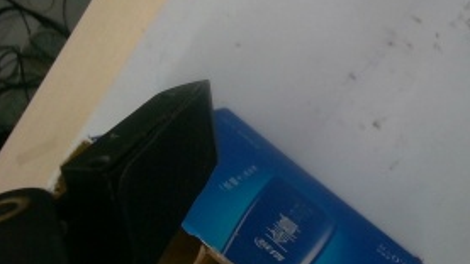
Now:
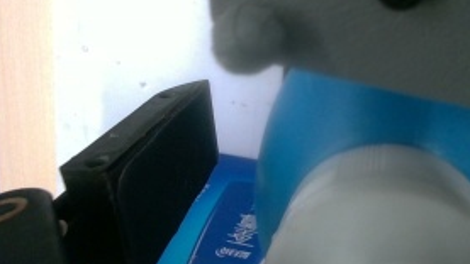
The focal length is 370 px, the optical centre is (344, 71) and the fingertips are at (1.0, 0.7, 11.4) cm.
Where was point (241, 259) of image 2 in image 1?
[276, 260]
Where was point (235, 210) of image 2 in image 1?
[275, 206]
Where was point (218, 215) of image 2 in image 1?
[259, 206]
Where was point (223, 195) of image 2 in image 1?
[267, 185]
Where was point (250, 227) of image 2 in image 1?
[286, 231]
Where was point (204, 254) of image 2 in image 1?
[244, 236]
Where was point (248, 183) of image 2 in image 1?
[290, 185]
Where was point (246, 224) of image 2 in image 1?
[284, 226]
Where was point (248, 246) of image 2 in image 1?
[283, 249]
